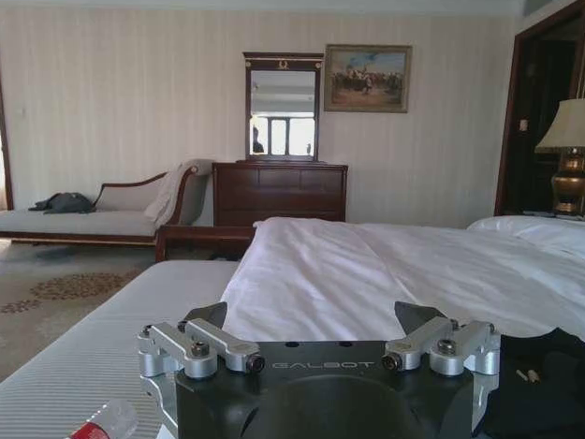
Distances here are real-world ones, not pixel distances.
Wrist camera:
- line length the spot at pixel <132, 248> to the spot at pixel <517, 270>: 11.1 feet
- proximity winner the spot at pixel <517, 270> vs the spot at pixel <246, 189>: the spot at pixel <517, 270>
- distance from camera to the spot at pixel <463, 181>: 12.0 feet
